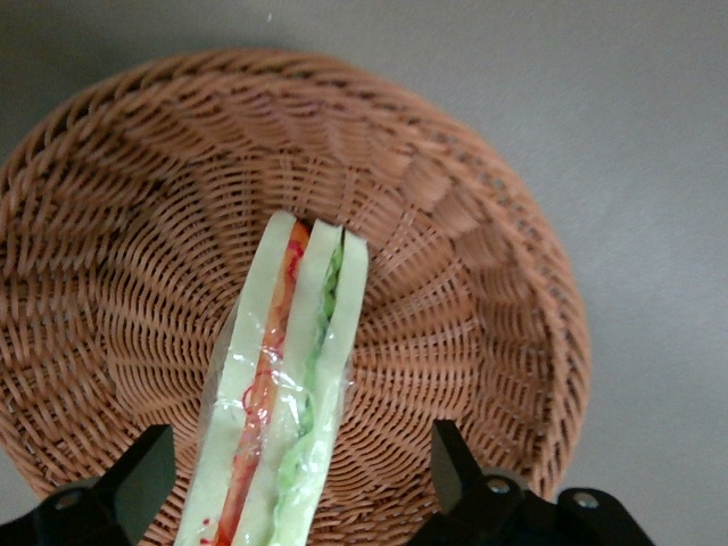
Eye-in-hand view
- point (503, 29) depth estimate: 0.202 m.
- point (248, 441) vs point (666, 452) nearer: Point (248, 441).
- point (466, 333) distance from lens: 0.233 m.
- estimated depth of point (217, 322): 0.237 m.
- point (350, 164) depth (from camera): 0.210 m.
